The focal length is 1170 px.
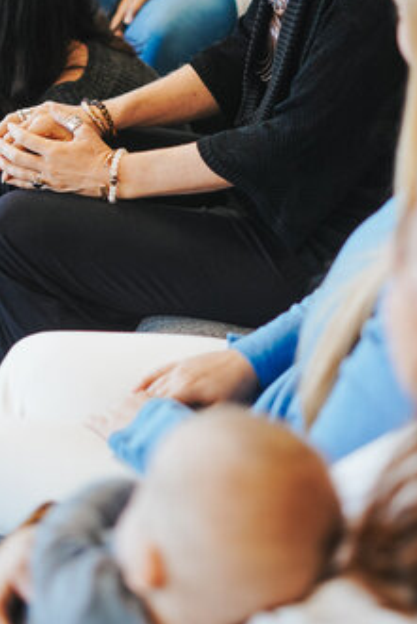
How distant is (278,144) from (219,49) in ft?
1.26

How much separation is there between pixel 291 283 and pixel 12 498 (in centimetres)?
62

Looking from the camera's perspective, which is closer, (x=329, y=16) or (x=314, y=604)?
(x=314, y=604)

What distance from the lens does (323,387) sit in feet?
3.56

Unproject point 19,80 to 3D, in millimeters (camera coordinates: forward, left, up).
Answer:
(1953, 319, 392)

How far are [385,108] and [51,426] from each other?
2.15 feet

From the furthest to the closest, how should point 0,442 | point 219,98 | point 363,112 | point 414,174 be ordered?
point 219,98 → point 363,112 → point 0,442 → point 414,174

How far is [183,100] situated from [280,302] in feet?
1.37

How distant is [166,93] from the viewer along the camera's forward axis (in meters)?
1.88

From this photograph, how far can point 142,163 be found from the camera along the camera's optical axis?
1.69m

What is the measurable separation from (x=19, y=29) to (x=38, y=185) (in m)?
0.34

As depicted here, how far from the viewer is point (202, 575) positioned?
0.77 metres

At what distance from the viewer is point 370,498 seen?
2.56 feet

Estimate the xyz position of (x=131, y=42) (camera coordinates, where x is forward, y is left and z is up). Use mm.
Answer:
(2530, 171, 593)

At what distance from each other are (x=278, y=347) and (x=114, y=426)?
0.69 ft

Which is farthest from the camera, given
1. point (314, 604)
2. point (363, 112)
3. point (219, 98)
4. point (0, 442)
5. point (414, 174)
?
point (219, 98)

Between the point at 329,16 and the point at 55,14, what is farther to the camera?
the point at 55,14

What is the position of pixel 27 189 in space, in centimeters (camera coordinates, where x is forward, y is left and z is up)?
(174, 27, 18)

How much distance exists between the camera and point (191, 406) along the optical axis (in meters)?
1.33

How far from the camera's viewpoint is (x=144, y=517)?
799 mm

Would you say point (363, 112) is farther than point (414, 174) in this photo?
Yes

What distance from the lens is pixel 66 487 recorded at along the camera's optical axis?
3.97 ft

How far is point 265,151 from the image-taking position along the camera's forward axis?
1.62 meters
